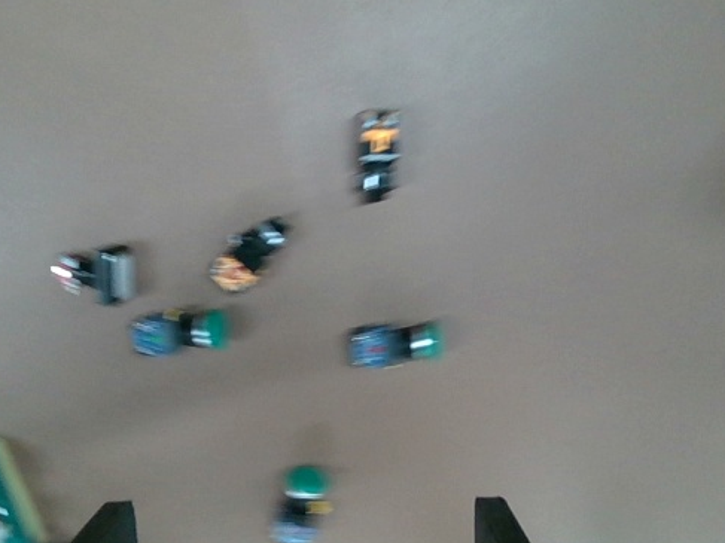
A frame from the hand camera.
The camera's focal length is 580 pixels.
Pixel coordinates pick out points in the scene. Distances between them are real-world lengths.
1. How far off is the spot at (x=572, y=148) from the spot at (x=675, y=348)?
23.1 centimetres or so.
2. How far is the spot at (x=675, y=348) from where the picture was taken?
It's about 57.8 centimetres away.
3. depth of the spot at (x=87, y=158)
49.9 centimetres or so.
